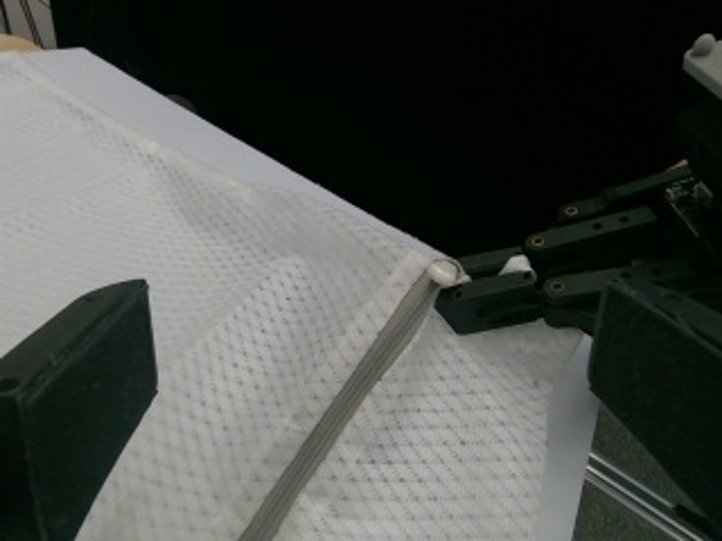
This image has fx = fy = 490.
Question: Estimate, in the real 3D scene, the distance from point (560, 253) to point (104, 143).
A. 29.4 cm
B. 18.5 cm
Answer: A. 29.4 cm

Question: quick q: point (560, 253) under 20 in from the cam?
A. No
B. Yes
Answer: B. Yes

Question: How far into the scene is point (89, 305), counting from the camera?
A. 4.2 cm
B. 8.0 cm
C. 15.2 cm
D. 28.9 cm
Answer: B. 8.0 cm

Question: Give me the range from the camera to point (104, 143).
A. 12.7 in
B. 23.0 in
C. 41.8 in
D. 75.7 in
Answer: A. 12.7 in

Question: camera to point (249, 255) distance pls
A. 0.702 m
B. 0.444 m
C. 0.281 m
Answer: C. 0.281 m

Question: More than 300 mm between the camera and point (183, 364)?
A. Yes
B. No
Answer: B. No

